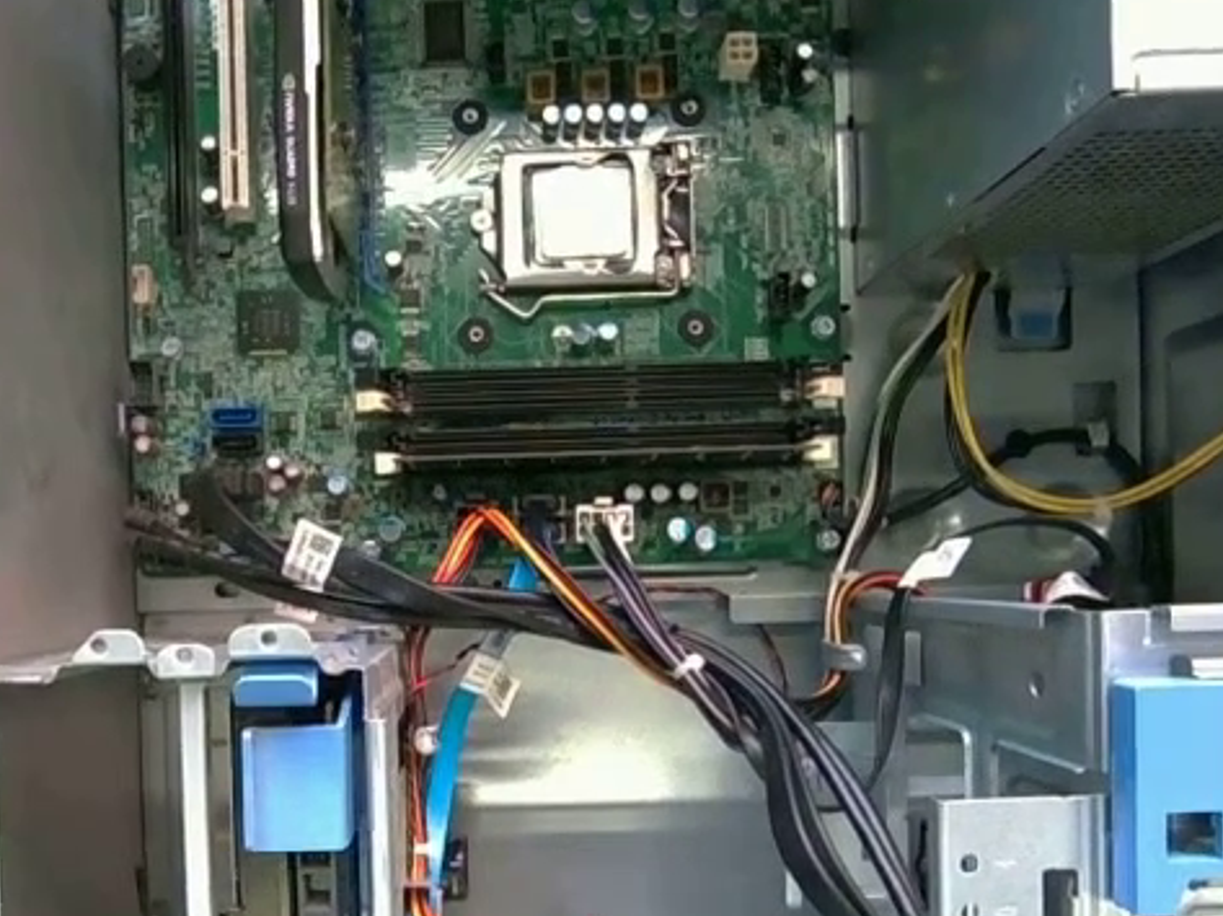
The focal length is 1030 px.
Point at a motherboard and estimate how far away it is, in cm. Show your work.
Position in the image: (482, 226)
Opposite edges: (130, 266), (836, 266)
Size in pixels = 836 - 130 = 706 px
True size ≈ 24.3 cm
Depth = focal length * true size / size in pixels = 1030 * 24.3 / 706 = 35.5 cm
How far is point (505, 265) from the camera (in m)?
0.35
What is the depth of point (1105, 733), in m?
0.21
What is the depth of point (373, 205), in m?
0.35
